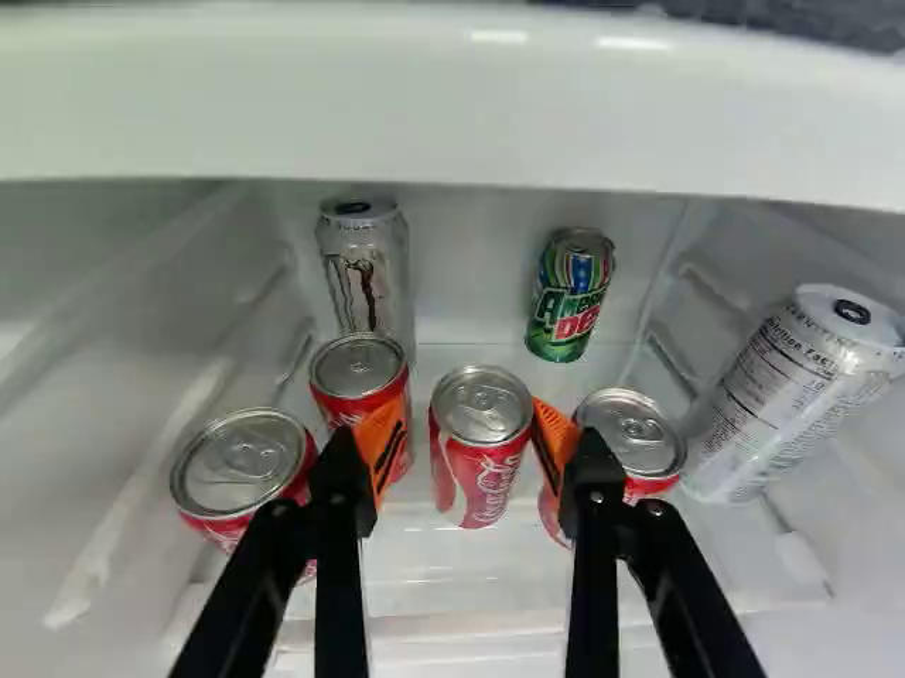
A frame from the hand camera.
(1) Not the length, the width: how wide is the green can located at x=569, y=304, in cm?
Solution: 6.2
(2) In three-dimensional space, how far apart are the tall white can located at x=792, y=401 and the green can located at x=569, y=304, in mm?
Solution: 164
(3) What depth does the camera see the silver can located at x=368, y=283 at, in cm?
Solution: 24.6
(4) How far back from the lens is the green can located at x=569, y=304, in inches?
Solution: 11.8
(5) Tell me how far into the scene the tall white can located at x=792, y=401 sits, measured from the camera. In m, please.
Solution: 0.176
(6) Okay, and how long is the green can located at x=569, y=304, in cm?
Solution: 12.8
